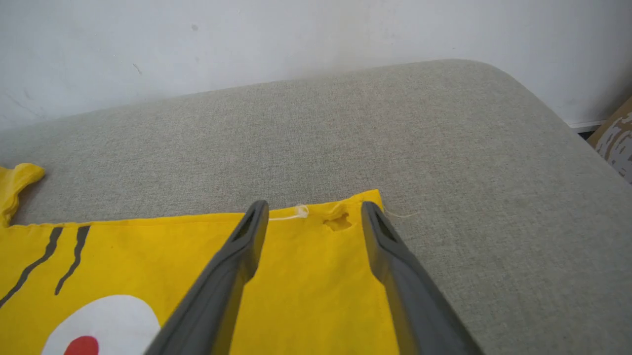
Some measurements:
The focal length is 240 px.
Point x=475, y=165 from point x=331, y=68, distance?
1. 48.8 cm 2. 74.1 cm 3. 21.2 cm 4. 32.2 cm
4
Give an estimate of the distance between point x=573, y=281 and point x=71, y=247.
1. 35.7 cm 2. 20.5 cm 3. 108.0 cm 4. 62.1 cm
1
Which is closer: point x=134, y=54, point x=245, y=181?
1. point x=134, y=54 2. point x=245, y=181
2
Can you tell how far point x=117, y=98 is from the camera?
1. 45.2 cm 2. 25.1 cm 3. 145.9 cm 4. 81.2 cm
1
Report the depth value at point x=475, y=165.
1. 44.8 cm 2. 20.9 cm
2
